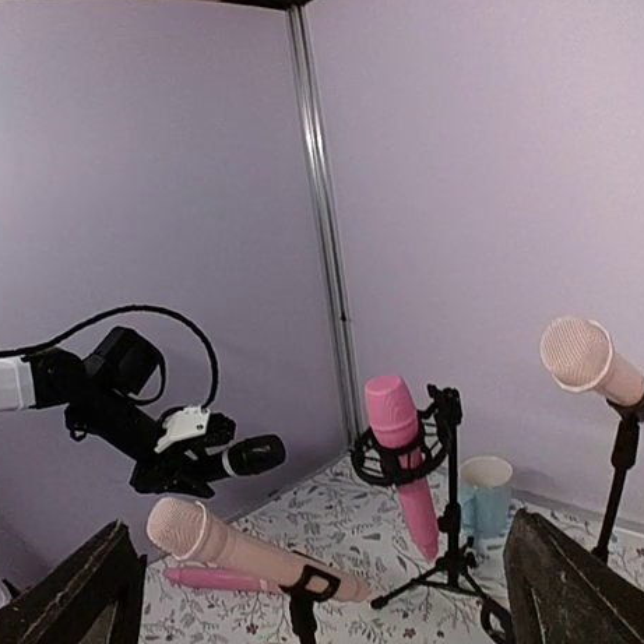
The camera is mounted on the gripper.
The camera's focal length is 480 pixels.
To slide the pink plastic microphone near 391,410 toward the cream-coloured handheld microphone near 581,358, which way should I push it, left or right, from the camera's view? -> right
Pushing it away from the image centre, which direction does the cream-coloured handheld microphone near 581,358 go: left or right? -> right
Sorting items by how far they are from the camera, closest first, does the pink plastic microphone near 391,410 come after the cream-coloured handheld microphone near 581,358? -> yes
